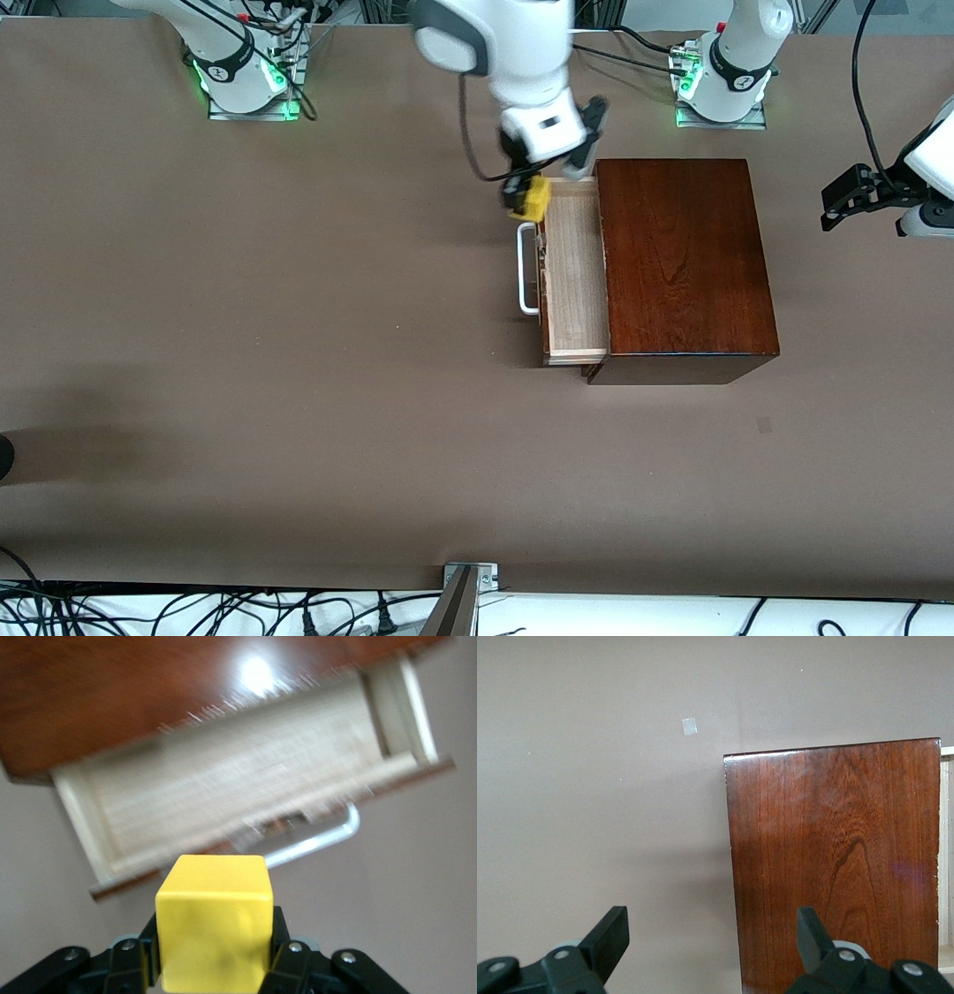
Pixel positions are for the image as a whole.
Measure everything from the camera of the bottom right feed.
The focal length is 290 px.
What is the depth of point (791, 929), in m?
0.372
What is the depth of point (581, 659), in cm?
52.6
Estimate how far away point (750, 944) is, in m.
0.376
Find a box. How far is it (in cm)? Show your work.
Location: (835, 859)
Endpoints: (733, 875), (936, 859)
Size in pixels = sqrt((936 - 733)^2 + (875 - 859)^2) = 204 px
Physical size: about 25.1 cm
Distance from the camera = focal length * physical size / size in pixels = 290 * 25.1 / 204 = 35.7 cm
